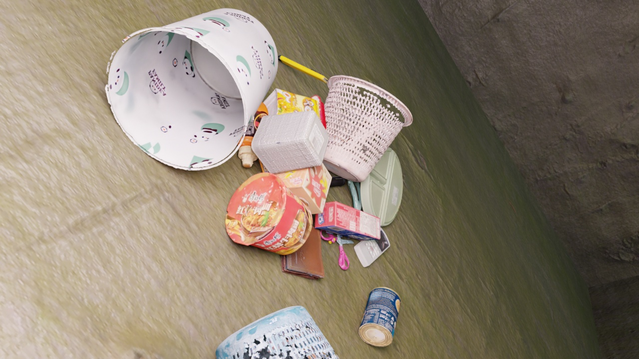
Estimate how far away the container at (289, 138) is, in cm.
87.1
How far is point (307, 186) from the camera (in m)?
0.888
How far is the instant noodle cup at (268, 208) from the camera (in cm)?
84.1
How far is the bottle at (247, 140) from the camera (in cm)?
94.2
